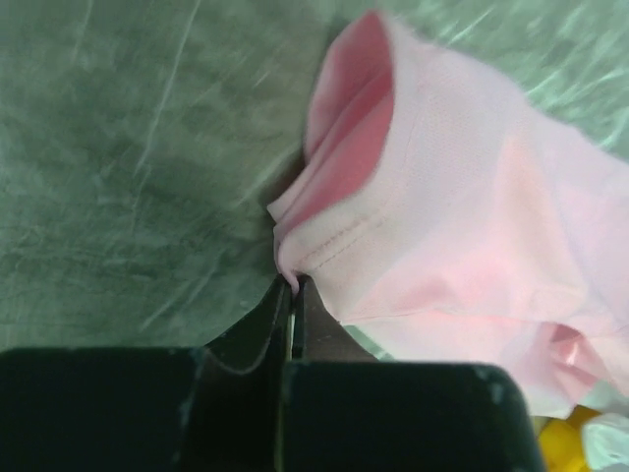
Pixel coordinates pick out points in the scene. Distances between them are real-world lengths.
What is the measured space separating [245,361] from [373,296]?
11.8 cm

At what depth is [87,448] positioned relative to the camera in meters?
0.03

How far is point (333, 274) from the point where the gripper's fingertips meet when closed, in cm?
1.7

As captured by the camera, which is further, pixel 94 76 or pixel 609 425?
pixel 609 425

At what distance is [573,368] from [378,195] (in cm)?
40.2

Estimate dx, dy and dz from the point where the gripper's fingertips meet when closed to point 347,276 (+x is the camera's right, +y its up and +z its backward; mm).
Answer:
(20, 2, -12)

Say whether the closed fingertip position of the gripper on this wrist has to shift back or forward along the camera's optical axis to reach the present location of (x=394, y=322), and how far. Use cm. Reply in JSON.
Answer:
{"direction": "forward", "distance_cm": 6.0}

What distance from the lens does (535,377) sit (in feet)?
1.19

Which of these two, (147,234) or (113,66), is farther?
(147,234)

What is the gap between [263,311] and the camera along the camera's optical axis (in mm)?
105

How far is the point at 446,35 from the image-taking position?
0.15 m

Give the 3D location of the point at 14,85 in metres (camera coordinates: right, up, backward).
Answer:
(-0.071, 0.036, -0.090)

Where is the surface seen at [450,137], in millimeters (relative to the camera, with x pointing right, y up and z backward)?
(55, 41, -154)

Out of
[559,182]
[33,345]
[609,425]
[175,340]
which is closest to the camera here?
[33,345]

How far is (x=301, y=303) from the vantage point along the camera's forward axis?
0.369 ft

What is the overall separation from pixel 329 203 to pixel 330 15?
0.06 m

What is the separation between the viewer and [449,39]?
0.15m

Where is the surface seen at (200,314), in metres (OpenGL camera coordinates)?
(-0.044, -0.029, -0.149)

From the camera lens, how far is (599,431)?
1.683ft

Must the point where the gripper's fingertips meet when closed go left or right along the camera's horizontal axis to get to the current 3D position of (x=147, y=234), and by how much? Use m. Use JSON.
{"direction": "left", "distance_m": 0.047}

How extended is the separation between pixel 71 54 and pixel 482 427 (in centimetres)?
11.3

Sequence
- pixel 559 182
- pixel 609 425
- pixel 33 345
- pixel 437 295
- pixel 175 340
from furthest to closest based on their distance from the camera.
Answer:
pixel 609 425
pixel 559 182
pixel 437 295
pixel 175 340
pixel 33 345

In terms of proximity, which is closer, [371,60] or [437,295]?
[371,60]

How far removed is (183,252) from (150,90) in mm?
53

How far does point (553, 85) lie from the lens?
0.665ft

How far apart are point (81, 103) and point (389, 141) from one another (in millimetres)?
94

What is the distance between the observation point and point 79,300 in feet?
0.40
